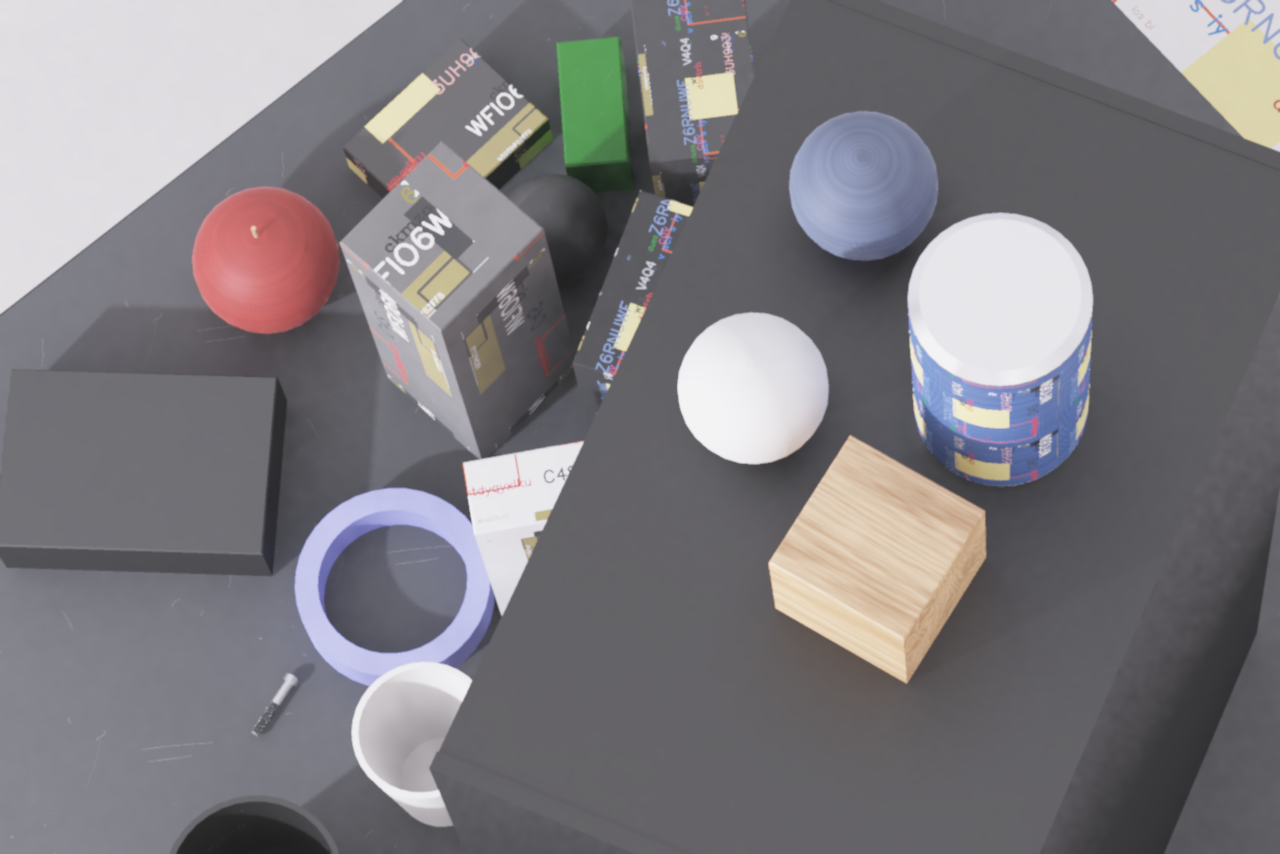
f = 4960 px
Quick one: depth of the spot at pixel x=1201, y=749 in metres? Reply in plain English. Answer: The depth is 2.42 m.
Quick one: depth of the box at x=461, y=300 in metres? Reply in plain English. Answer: The depth is 2.36 m.
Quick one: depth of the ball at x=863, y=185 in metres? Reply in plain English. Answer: The depth is 1.86 m.
